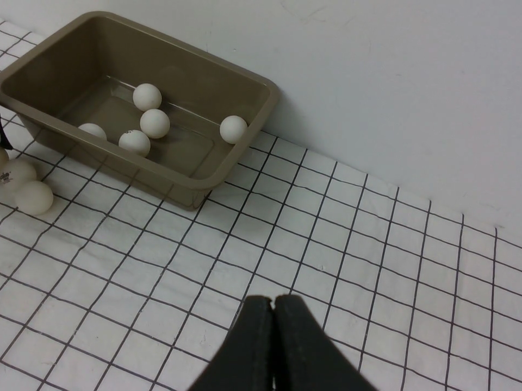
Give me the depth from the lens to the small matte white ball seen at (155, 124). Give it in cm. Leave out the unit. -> 66.3
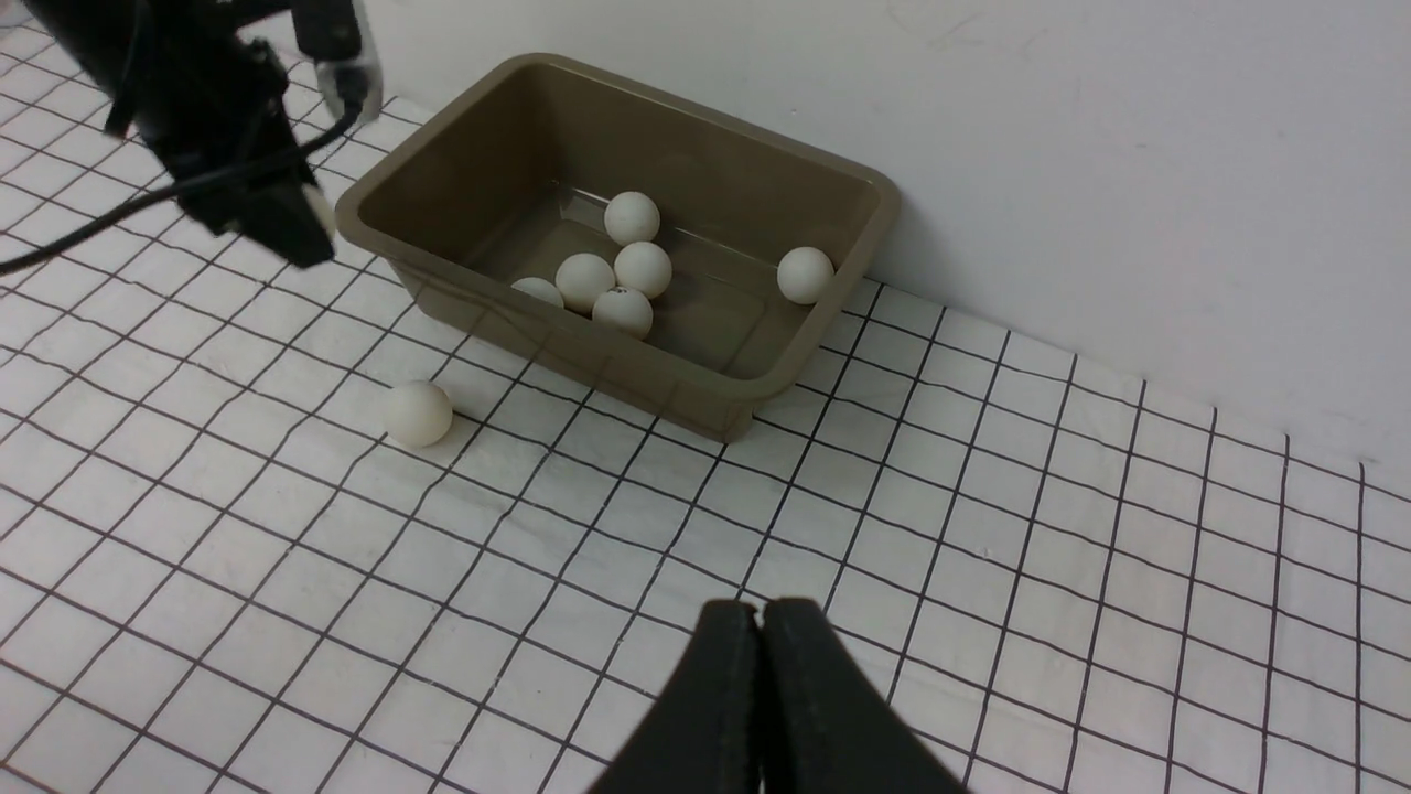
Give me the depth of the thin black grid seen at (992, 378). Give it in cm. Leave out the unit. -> 68.1
